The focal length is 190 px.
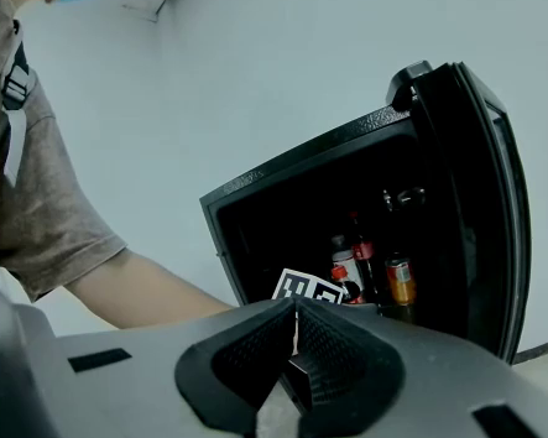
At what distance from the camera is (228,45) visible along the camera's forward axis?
68.4cm

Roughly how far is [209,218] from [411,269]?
0.447 metres

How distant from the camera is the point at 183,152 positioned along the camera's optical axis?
94.6 centimetres

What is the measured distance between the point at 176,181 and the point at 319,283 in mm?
923

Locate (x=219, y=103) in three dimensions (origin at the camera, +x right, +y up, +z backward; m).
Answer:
(-0.267, 0.529, -0.770)

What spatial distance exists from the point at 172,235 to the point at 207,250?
18.6 centimetres

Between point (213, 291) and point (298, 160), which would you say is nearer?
point (298, 160)

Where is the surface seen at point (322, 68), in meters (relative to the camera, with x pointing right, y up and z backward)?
(0.154, 0.518, -0.512)

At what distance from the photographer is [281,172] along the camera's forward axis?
23.7cm

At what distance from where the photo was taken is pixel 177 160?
94.2 centimetres

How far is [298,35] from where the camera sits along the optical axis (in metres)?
0.515

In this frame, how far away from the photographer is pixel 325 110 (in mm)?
546

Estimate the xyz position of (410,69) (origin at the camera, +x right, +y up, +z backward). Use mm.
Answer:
(104, 116, -96)

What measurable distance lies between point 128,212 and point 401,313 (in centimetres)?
108.8

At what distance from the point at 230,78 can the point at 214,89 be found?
0.106 metres

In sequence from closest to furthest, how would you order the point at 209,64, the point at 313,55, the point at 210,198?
the point at 210,198 < the point at 313,55 < the point at 209,64

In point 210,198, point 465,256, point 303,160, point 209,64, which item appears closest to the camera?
point 465,256

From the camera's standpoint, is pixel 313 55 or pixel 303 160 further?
pixel 313 55

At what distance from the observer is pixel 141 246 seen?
30.66 inches

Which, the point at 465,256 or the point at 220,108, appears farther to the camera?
the point at 220,108

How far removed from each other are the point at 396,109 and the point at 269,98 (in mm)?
634

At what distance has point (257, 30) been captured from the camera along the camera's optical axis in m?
0.592

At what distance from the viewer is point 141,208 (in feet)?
2.637
